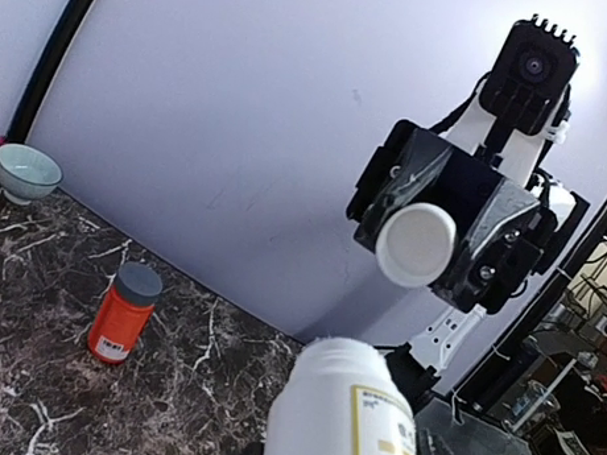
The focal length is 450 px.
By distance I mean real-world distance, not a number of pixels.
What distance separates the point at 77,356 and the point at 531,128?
47.4cm

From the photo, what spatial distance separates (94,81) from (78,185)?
0.627ft

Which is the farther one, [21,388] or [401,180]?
[21,388]

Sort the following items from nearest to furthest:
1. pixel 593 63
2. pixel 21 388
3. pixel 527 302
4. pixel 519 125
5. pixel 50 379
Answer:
pixel 519 125 → pixel 21 388 → pixel 50 379 → pixel 593 63 → pixel 527 302

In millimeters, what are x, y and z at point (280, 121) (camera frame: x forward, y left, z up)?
(720, 38, 170)

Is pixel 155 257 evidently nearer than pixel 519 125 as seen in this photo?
No

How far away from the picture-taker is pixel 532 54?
0.577ft

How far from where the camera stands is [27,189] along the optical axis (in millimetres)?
553

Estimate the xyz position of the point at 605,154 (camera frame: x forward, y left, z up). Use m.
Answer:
(0.703, -0.557, 0.134)

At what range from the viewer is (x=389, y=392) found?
0.091 meters

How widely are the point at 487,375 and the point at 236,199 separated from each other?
60.8 cm

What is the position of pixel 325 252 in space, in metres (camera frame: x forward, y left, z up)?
(0.783, -0.038, -0.043)

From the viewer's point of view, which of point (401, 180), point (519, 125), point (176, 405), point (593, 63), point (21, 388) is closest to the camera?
point (401, 180)

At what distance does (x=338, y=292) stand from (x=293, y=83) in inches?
14.54

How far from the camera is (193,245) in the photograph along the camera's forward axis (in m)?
0.790

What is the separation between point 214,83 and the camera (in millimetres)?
705

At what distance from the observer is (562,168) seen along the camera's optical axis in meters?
0.716

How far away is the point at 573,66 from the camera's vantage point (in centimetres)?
16.7

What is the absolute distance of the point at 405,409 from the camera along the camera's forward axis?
0.295 feet

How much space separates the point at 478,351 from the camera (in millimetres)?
838

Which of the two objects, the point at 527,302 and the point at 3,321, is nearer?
the point at 3,321

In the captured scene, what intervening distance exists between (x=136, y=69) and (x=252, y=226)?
13.29 inches

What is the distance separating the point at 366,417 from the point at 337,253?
2.309ft
